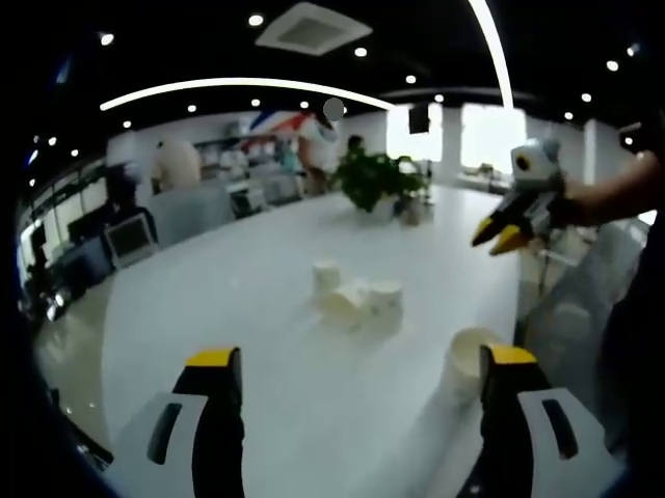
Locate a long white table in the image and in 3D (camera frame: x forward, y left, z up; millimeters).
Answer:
(208, 311), at (402, 327, -126)

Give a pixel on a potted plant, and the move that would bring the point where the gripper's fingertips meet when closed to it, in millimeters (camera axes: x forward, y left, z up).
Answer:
(376, 182), offset (658, -81, 319)

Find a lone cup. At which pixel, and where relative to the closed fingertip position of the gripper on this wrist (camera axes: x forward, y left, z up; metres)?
(464, 363), offset (0.065, -0.116, -0.062)

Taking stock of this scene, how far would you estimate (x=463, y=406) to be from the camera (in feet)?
0.709

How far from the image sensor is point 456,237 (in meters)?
0.745

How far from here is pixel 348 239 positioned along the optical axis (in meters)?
0.754

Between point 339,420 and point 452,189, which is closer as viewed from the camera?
point 339,420

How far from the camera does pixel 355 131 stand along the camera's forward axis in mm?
5796

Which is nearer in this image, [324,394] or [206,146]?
[324,394]

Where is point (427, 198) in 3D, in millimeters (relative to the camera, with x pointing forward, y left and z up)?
(878, -305, 238)

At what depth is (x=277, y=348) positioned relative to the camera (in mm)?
329

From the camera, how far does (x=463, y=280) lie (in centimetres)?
49.1

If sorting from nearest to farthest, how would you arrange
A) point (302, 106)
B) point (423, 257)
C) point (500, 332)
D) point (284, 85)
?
point (500, 332) < point (423, 257) < point (284, 85) < point (302, 106)

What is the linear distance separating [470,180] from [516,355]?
3569 millimetres

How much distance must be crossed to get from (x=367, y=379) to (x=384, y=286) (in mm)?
145

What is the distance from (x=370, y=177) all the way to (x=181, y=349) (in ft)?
2.456

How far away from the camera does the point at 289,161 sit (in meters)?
4.077

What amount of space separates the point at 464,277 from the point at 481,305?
11.2cm

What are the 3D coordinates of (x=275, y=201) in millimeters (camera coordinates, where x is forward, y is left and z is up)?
(2503, 960, 646)

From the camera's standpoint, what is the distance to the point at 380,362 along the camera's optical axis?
303 millimetres
